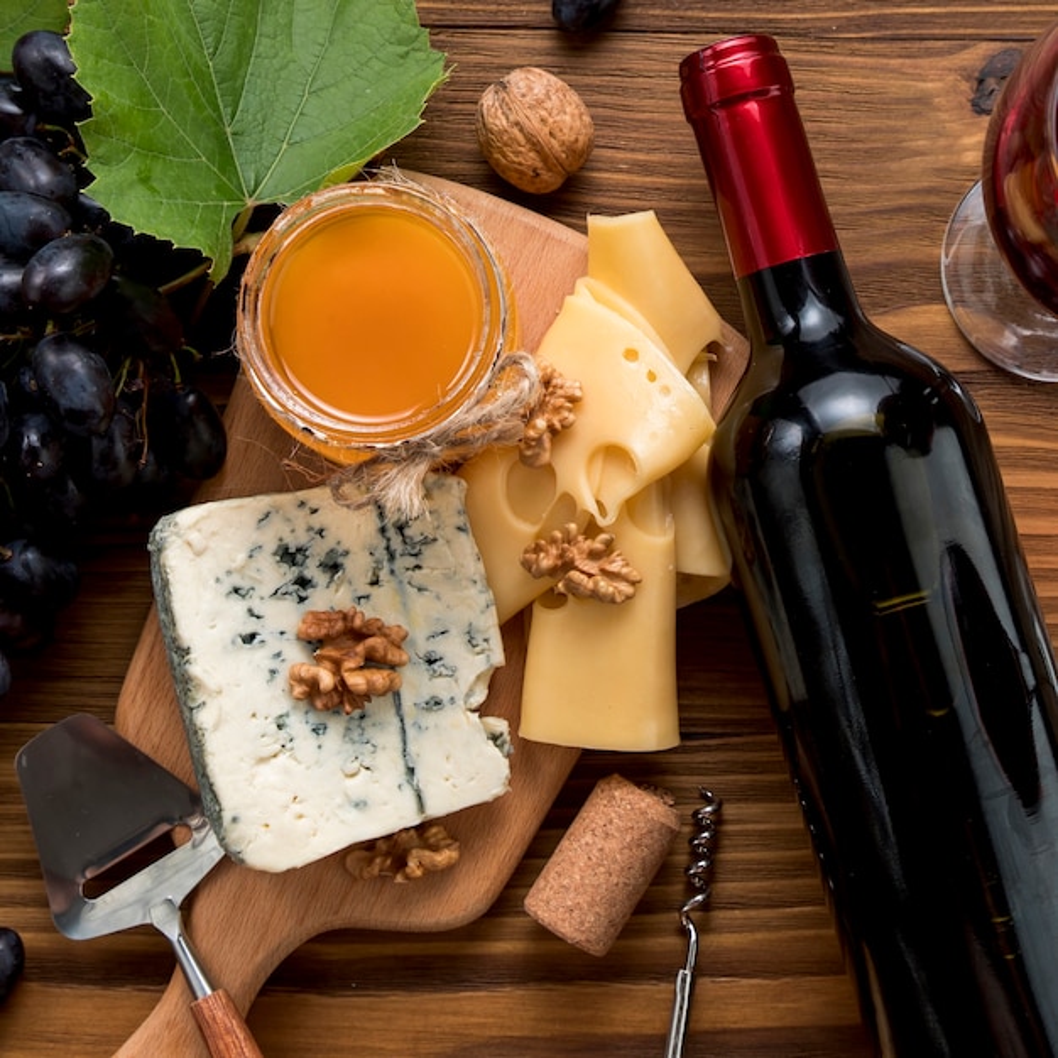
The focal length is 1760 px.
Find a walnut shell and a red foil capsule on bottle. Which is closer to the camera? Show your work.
Walnut shell: at (534, 129), depth ≈ 47.5 cm
Red foil capsule on bottle: at (761, 149), depth ≈ 41.0 cm
Compare the depths: 41.0 < 47.5
Closer: red foil capsule on bottle
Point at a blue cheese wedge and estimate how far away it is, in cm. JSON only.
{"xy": [256, 644], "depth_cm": 46.0}
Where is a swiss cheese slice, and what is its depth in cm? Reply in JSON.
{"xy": [610, 648], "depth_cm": 47.4}
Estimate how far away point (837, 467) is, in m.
0.425
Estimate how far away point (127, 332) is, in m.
0.446
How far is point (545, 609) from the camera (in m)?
0.479
